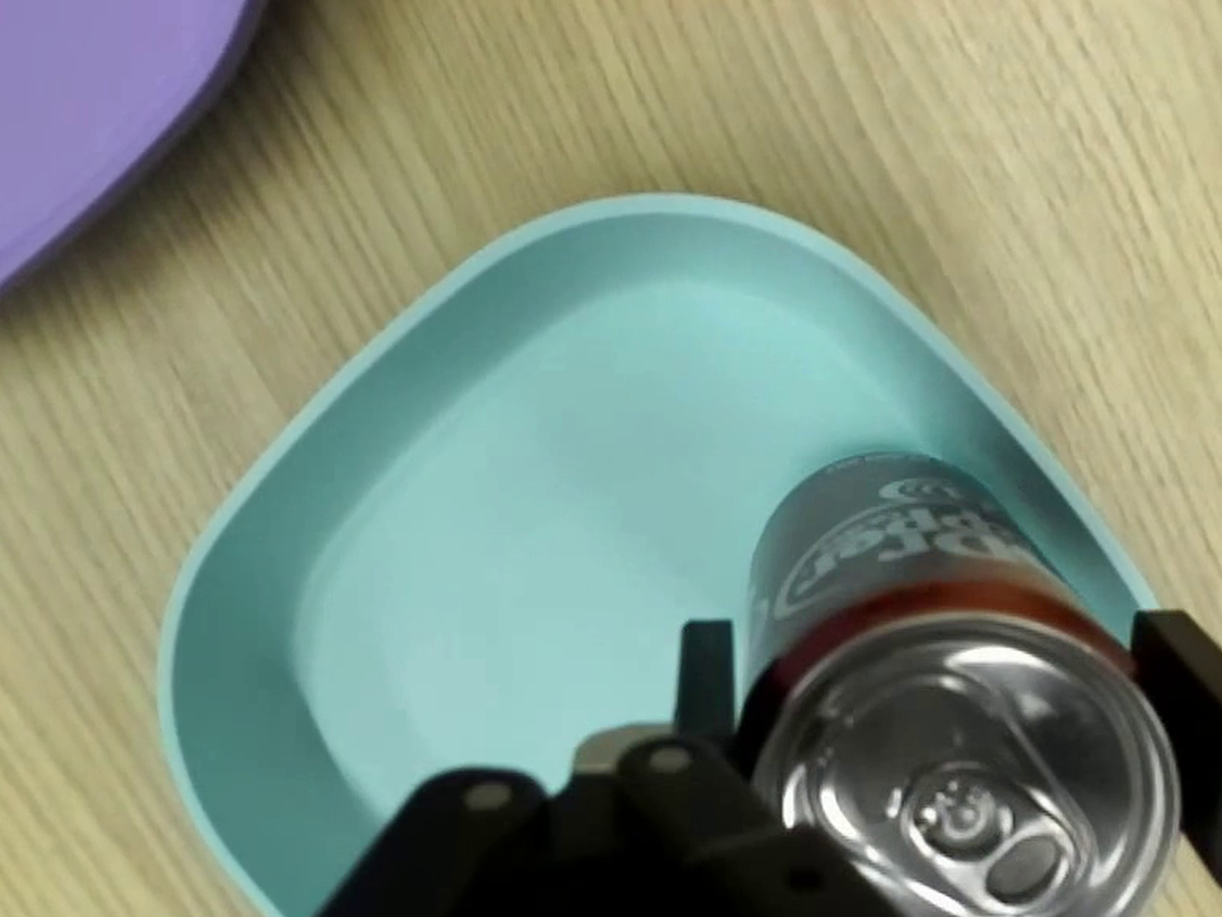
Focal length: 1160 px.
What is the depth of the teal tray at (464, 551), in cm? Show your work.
Physical span ≈ 17.3 cm
Edges: (160, 671), (975, 372)
Span in pixels = √((975 − 160)² + (671 − 372)²) = 868 px
Depth = focal length × physical span ÷ span in pixels = 1160 × 17.3 ÷ 868 = 23.1 cm
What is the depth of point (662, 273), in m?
0.234
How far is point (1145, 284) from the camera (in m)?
0.234
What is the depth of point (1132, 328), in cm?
23.7
